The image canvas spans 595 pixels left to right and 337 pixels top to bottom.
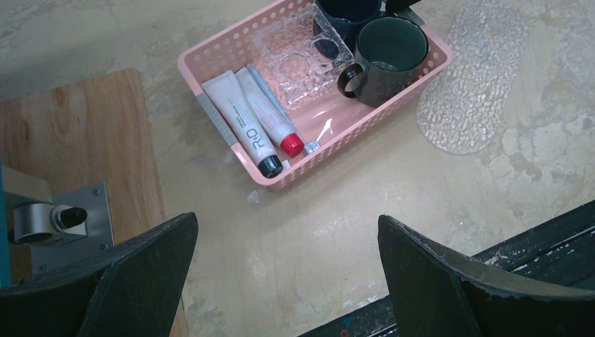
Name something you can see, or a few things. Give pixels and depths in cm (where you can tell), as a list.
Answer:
- slim pale-blue toothbrush (262, 83): 42.8 cm
- clear bumpy glass dish (295, 56)
- wooden board (69, 140): 42.4 cm

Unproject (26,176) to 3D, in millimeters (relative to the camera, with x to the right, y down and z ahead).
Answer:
(-296, 7, 322)

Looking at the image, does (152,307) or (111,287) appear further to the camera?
(152,307)

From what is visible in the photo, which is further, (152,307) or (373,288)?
(373,288)

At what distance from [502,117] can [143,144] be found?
520 millimetres

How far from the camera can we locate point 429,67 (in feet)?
1.35

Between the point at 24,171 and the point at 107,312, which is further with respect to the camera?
the point at 24,171

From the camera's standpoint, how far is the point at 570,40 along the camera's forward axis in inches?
19.03

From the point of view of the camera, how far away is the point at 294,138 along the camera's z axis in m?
0.40

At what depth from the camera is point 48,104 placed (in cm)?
44.2

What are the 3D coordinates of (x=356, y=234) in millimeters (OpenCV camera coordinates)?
(71, 85, 395)

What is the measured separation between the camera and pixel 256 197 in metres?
0.41

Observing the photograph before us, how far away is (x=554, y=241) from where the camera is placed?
389 mm

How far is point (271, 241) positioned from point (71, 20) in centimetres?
50.0

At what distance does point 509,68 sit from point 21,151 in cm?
73.1

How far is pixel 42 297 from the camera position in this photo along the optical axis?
0.06 meters

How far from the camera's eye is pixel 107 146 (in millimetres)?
421

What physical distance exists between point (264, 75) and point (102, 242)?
0.31m
